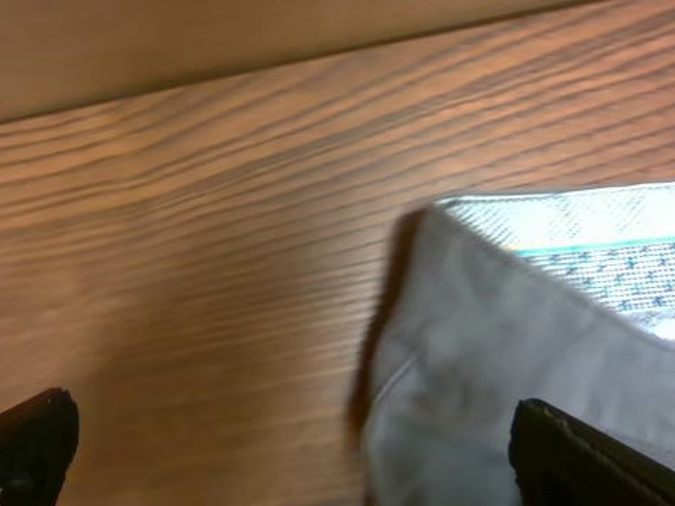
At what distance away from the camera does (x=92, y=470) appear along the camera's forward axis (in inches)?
6.45

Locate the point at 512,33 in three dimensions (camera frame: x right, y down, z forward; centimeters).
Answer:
(6.9, -8.7, 18.7)

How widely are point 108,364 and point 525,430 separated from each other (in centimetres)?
14.7

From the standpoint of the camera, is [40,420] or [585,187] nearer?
[40,420]

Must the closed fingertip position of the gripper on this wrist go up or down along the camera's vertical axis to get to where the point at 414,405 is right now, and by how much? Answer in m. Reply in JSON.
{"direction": "down", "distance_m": 0.021}

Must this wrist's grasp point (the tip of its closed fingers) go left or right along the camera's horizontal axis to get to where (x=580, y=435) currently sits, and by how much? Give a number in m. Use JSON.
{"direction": "right", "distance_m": 0.050}

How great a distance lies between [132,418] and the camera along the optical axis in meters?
0.17

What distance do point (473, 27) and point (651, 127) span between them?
77mm

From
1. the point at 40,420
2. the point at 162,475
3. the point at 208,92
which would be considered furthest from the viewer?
the point at 208,92

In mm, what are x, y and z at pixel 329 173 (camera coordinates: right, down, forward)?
(-3, -31, 180)

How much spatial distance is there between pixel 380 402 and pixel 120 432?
9.9 centimetres

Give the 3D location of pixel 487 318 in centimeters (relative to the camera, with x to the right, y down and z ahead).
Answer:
(5.4, 2.4, 17.1)

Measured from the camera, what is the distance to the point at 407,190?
17.8cm

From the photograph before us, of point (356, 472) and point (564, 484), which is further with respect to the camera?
point (356, 472)

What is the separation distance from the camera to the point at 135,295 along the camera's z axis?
173 millimetres

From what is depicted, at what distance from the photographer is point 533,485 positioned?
0.298ft

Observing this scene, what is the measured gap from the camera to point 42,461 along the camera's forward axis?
0.08 metres

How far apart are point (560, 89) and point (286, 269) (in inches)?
4.98

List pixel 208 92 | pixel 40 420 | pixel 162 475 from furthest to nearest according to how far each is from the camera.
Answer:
pixel 208 92, pixel 162 475, pixel 40 420

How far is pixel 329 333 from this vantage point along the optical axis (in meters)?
0.17

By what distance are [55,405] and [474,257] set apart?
14.2 cm

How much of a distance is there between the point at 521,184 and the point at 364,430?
4.26 inches

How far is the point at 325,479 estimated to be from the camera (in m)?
0.16

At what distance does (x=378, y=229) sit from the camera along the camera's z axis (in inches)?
6.94

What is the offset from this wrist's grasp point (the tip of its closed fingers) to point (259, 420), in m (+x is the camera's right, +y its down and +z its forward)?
(-0.019, 0.028, 0.072)

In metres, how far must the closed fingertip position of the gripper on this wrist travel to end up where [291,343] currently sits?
0.08
